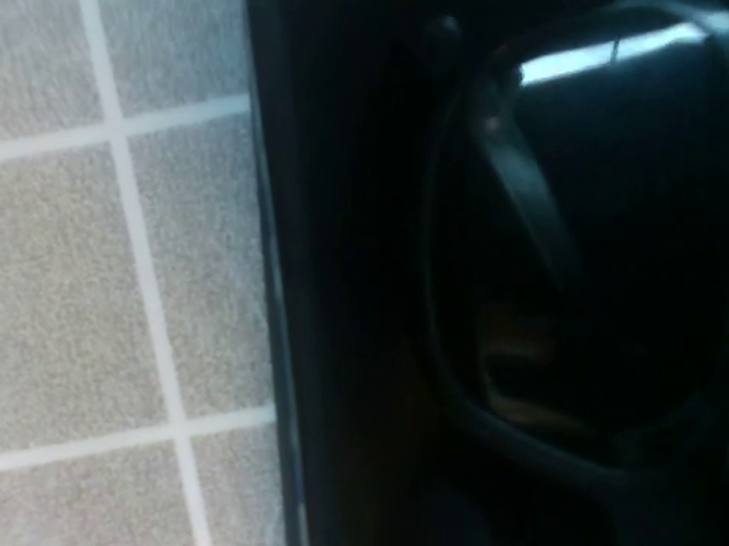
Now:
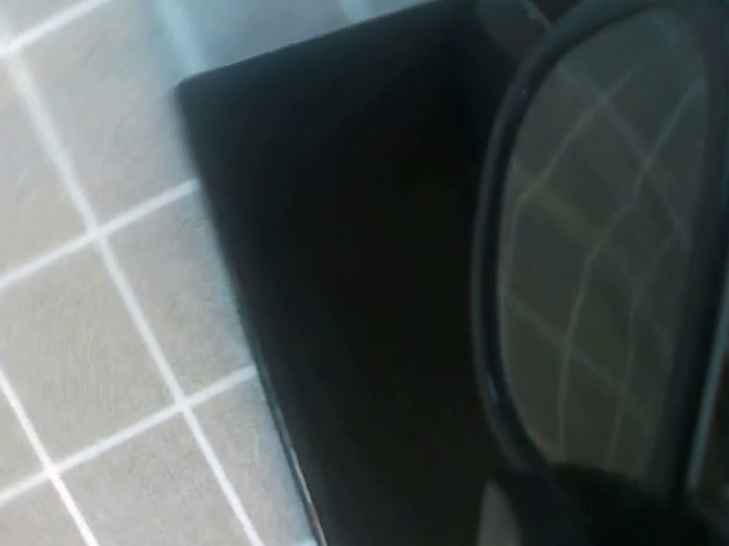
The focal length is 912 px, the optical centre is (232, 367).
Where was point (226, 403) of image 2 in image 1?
[244, 446]
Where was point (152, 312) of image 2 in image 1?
[173, 275]
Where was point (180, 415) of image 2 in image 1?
[170, 445]
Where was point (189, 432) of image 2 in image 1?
[176, 473]
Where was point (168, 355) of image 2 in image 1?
[177, 348]
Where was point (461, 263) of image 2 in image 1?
[692, 343]
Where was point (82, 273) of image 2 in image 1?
[80, 181]
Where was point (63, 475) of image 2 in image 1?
out of view
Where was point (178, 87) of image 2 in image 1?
out of view
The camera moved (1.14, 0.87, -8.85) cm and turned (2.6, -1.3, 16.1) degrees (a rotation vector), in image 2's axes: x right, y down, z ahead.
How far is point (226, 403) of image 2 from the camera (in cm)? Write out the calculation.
In image 1: (244, 446)
Lens distortion: small
Without the rotation = (244, 446) rotated by (-2.6, 1.3, -16.1) degrees = (292, 478)
Shift in y = 478 - 403 = 75 px
Pixels from centre = 478 - 367 = 111 px
Depth = (focal length × move down - pixels from centre × move ahead) / shift = (912 × 0.87 - 111 × (-8.85)) / 75 = (793.44 - (-982.35)) / 75 = 1775.79 / 75 = 23.7 cm
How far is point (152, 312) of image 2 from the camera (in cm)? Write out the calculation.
In image 1: (173, 275)
Lens distortion: small
Without the rotation = (173, 275) rotated by (-2.6, 1.3, -16.1) degrees = (176, 333)
Shift in x = 176 - 152 = 24 px
Pixels from centre = 176 - 232 = -56 px
Depth = (focal length × move right - pixels from centre × move ahead) / shift = (912 × 1.14 - (-56) × (-8.85)) / 24 = (1039.68 - 495.6) / 24 = 544.08 / 24 = 22.7 cm
